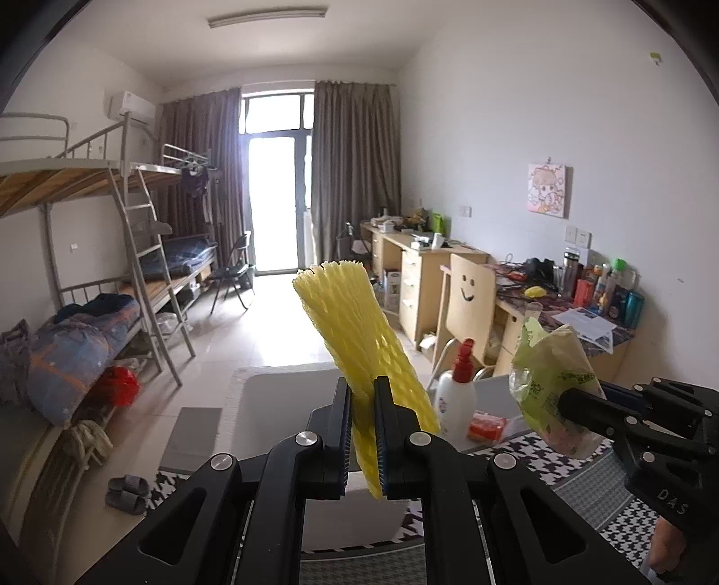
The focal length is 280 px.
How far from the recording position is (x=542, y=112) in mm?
1017

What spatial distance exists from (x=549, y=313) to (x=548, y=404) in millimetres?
950

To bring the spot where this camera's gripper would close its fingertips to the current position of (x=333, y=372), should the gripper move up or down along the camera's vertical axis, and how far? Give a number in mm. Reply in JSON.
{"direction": "down", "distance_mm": 34}

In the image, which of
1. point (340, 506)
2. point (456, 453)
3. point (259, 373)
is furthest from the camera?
point (259, 373)

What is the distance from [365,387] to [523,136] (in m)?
1.890

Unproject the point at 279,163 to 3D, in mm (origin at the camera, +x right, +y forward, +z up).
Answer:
(-1093, 3187, 1997)

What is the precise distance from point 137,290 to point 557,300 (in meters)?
2.353

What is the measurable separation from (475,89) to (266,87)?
2677 mm

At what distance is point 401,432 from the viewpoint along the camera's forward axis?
0.086 metres

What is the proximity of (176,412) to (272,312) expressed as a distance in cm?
146.6

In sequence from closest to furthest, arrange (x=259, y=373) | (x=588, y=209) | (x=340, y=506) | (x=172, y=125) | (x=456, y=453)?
(x=456, y=453)
(x=340, y=506)
(x=259, y=373)
(x=588, y=209)
(x=172, y=125)

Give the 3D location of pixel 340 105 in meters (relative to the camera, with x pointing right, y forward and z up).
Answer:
(-0.275, 2.873, 2.706)

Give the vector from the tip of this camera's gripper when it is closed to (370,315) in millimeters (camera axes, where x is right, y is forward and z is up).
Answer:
(4, 2, 34)

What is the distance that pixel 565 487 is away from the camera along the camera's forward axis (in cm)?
27.4

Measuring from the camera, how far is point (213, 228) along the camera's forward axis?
3.004 meters

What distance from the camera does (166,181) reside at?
6.762 ft

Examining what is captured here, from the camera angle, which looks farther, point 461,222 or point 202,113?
point 202,113

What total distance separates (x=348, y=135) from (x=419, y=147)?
99.7 cm

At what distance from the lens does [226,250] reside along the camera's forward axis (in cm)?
319.9

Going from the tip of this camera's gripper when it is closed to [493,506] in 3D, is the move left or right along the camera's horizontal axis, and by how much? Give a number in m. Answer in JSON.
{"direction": "right", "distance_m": 0.036}

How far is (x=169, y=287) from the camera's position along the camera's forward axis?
1612 millimetres

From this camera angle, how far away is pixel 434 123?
2.263 metres

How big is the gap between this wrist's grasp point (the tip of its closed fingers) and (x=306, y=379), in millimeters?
200

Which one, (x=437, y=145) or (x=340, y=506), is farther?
(x=437, y=145)

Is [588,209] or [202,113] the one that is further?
[202,113]

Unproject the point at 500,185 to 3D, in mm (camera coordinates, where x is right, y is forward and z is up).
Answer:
(961, 1590, 880)

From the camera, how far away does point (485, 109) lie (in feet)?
4.905
